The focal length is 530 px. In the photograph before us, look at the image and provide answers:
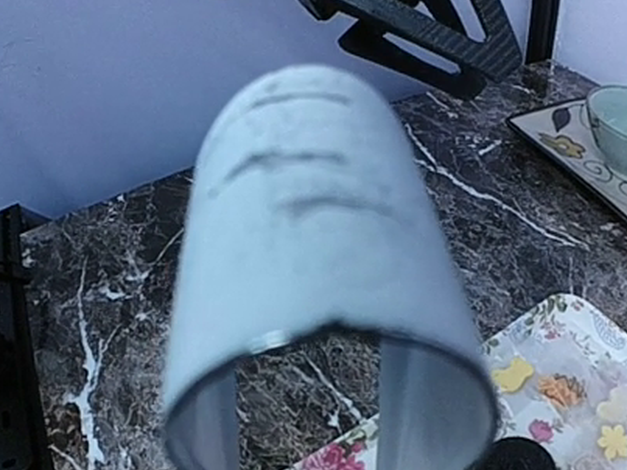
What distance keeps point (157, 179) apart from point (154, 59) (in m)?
0.12

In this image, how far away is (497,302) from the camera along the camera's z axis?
0.36 meters

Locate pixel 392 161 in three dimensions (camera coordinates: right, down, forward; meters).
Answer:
(0.009, -0.009, 0.061)

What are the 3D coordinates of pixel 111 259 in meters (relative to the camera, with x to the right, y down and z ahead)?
(-0.169, 0.019, 0.424)

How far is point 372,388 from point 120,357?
0.17 m

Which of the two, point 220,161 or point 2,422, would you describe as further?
point 2,422

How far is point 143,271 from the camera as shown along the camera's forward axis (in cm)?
41.2

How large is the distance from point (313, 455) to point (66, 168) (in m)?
0.39

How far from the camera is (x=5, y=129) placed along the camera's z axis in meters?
0.45

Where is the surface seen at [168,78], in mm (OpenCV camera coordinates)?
(-143, -156, 503)

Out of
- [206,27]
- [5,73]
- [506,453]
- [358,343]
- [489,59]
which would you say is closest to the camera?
[489,59]

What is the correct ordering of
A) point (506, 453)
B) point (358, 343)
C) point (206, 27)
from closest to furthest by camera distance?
1. point (506, 453)
2. point (358, 343)
3. point (206, 27)

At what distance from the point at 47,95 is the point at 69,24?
0.237ft

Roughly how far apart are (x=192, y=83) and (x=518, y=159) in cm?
33.5

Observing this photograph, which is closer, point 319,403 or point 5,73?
point 319,403

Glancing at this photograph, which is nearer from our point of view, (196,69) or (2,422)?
(2,422)

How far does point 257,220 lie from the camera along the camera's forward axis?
0.171 ft

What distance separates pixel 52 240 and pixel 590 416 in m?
0.45

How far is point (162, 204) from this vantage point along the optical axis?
0.48m

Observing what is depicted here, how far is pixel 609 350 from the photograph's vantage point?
319 mm

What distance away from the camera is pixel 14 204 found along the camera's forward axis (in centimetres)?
49.4

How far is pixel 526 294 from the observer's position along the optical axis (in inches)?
14.51

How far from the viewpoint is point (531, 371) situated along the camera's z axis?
309mm
